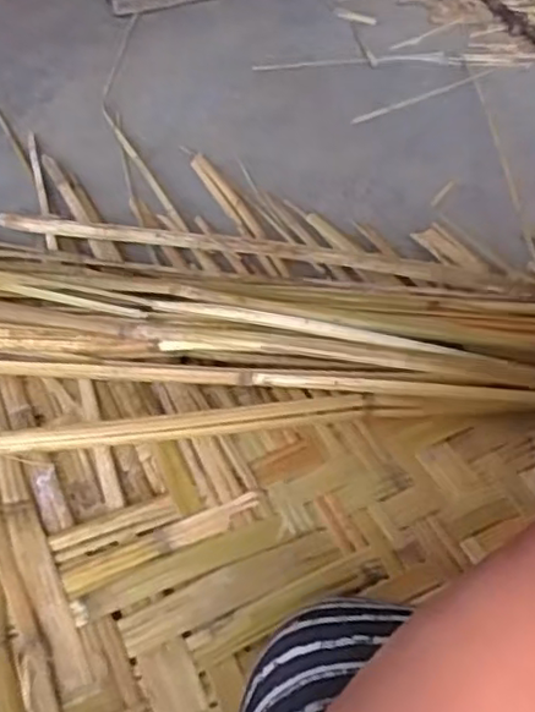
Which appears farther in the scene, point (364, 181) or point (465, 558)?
point (364, 181)

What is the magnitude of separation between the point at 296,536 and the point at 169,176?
496 millimetres

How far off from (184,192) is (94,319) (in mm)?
280

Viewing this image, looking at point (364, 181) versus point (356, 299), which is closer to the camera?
point (356, 299)

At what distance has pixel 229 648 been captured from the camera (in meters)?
0.462

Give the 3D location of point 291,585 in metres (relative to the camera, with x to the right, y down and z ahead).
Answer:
(0.015, 0.144, 0.491)

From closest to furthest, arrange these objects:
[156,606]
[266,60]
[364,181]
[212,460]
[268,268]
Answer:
[156,606] < [212,460] < [268,268] < [364,181] < [266,60]

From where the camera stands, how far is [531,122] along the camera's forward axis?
930mm

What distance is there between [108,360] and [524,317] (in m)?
0.334

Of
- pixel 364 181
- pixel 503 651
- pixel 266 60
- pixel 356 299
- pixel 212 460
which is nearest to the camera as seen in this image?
pixel 503 651

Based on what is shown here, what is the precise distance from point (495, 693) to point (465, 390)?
0.306 m

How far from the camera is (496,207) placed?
808 mm

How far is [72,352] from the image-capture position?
60.6 centimetres

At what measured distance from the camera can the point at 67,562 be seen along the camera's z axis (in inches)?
19.60

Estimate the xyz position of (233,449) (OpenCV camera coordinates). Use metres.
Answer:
(-0.026, 0.069, 0.563)

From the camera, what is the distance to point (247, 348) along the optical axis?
59.5 centimetres

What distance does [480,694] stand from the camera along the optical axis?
0.873 ft

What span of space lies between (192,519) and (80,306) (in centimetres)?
21.2

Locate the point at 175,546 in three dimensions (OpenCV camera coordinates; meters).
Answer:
(-0.061, 0.125, 0.508)

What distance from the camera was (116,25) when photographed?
1.221 metres

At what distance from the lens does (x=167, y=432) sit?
1.753 ft

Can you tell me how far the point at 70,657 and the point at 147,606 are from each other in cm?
5.3

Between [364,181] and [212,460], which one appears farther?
[364,181]
